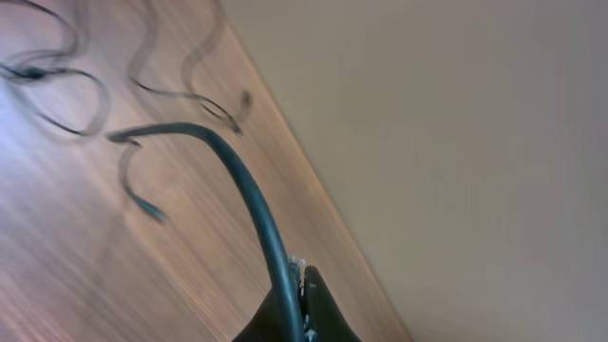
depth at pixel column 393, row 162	600 mm
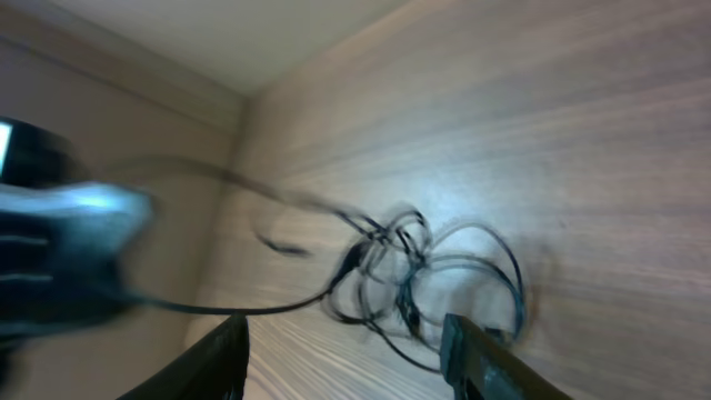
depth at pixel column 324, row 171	584 mm
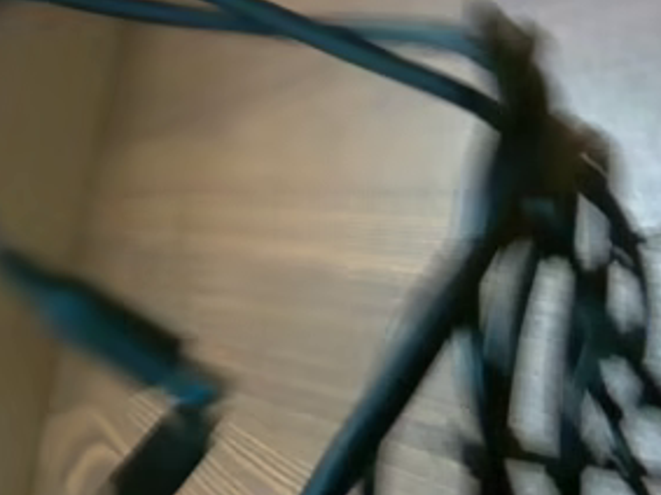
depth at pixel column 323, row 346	465 mm
